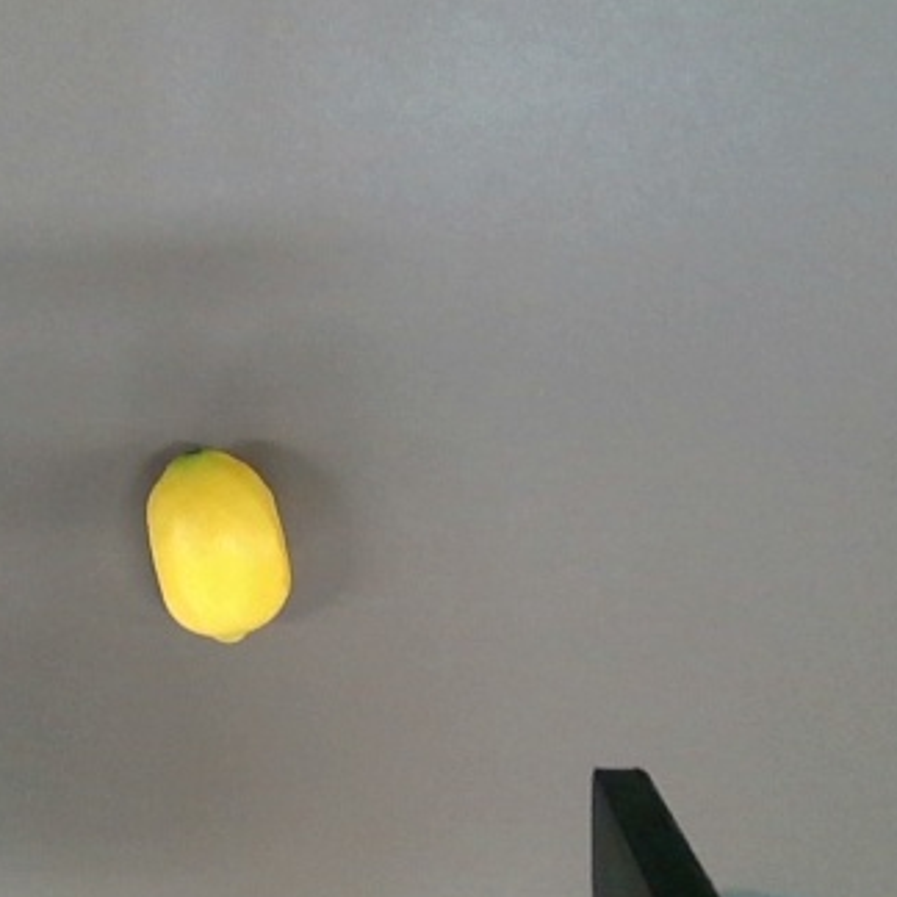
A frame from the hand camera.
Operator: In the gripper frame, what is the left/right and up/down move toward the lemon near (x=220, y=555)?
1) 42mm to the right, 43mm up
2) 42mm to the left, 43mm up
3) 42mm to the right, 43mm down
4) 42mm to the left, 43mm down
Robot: 4
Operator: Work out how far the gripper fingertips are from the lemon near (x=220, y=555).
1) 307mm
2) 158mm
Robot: 1
